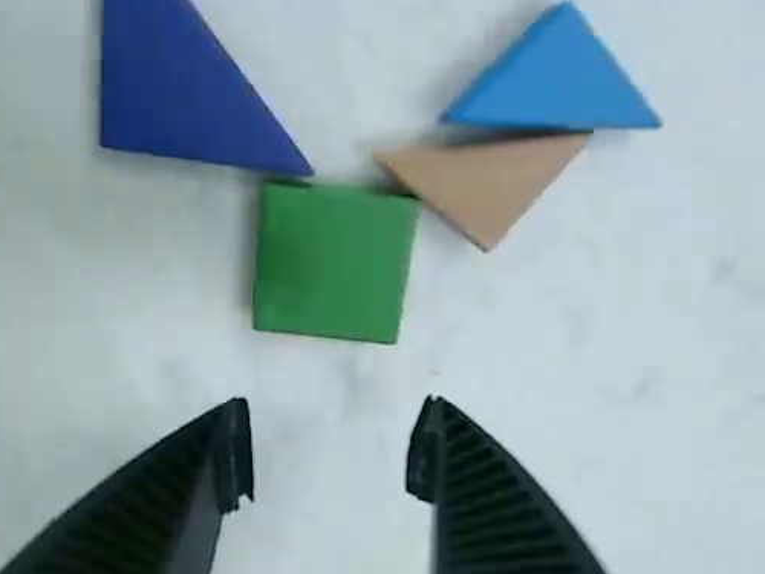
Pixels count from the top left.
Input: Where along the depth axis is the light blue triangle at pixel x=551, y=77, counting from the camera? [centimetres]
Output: Looks like 14.1 centimetres.
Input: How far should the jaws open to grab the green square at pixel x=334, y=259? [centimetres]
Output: Approximately 3.5 centimetres.
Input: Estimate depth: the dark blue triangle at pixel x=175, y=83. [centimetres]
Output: Looks like 14.5 centimetres.
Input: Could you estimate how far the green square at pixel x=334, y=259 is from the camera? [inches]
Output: It's about 6.2 inches away.
